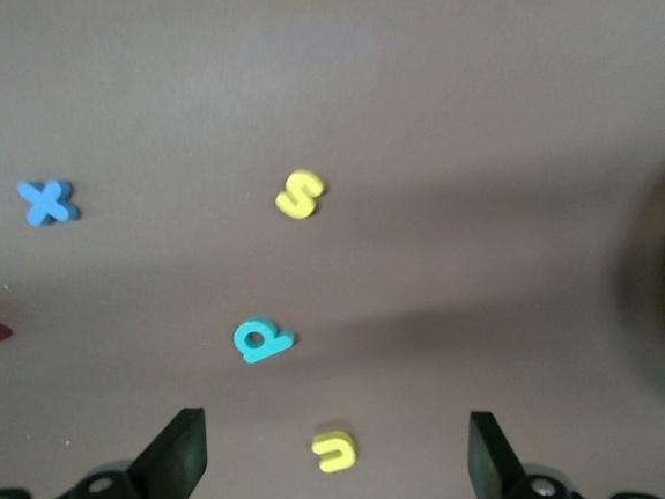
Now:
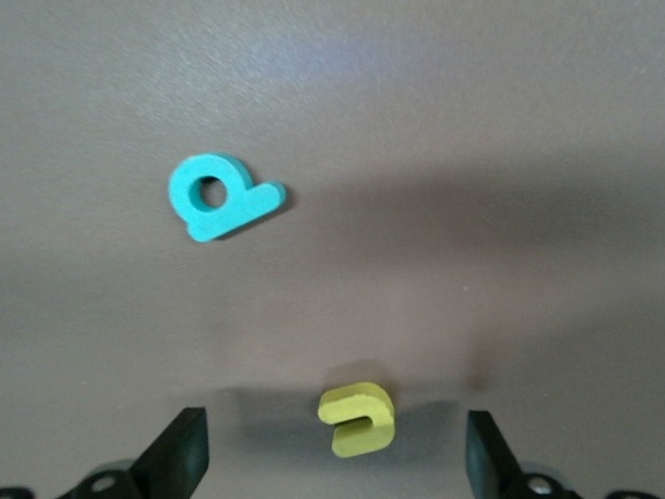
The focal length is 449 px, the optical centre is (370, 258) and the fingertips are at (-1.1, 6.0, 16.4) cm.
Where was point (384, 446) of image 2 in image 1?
[350, 465]
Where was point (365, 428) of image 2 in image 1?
[338, 456]
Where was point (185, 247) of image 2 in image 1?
[240, 363]
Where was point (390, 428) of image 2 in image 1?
[353, 456]
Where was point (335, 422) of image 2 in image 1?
[322, 453]
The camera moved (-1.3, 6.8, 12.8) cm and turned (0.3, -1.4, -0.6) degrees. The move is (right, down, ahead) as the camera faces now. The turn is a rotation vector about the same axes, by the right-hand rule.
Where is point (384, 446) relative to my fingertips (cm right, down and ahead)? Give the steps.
Same point in image 1: (350, 465)
Lens distortion: small, but there's too little parallax to triangulate reliably
Estimated depth ≈ 15.2 cm
Right of the camera = (x - centre x) * depth / focal length = (384 - 370) * 15.2 / 449 = 0.5 cm
Down from the camera = (y - centre y) * depth / focal length = (446 - 258) * 15.2 / 449 = 6.4 cm
Offset = (right, down, depth) - fingertips = (0.5, 6.4, 15.2) - (-1.1, 6.0, 16.4) = (1.6, 0.4, -1.2) cm
Between the fingers? yes
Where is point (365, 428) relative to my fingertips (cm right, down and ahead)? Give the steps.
Same point in image 1: (338, 456)
Lens distortion: small
Corrected for the turn = (338, 456) rotated by (-0.3, 1.4, 0.6) degrees = (347, 458)
Parallax in y = 458 - 428 = 30 px
Pixels from centre = 458 - 258 = 200 px
Depth = (focal length * move down - pixels from centre * move ahead) / parallax = (449 * 6.8 - 200 * 12.8) / 30 = (3053.2 - 2560) / 30 = 493.2 / 30 = 16.4 cm
Right of the camera = (x - centre x) * depth / focal length = (365 - 370) * 16.4 / 449 = -0.2 cm
Down from the camera = (y - centre y) * depth / focal length = (428 - 258) * 16.4 / 449 = 6.2 cm
Offset = (right, down, depth) - fingertips = (-0.2, 6.2, 16.4) - (-1.1, 6.0, 16.4) = (0.9, 0.2, 0.0) cm
Between the fingers? yes
